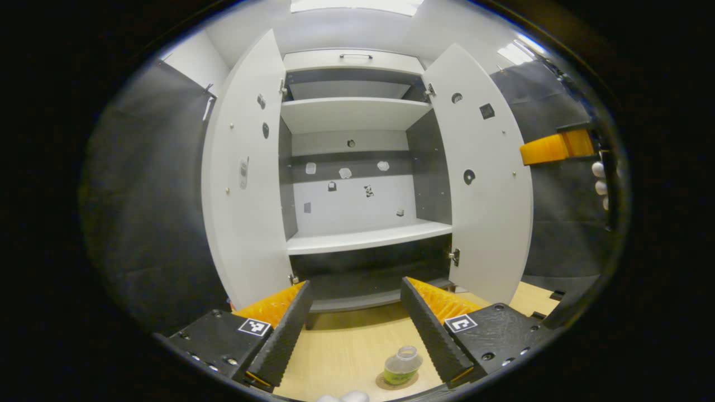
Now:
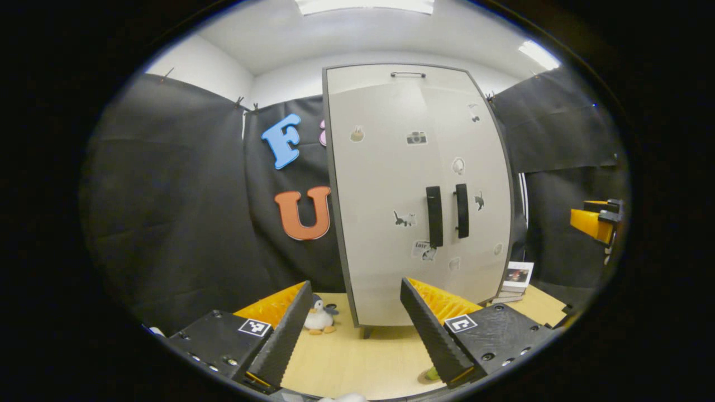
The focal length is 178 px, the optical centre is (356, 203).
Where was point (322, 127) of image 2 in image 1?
hidden
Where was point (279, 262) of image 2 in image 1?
hidden
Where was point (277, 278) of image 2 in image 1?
hidden
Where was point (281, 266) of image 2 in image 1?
hidden
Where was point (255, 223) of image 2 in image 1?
hidden
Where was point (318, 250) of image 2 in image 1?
hidden
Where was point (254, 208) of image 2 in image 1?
hidden
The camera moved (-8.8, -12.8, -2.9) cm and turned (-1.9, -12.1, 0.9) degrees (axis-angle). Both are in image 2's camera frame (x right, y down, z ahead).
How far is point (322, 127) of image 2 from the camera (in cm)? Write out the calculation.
In image 1: hidden, so can't triangulate
Estimated depth ~ 94.2 cm
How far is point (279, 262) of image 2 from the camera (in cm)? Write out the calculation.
In image 1: hidden, so can't triangulate
Estimated depth ~ 96.0 cm
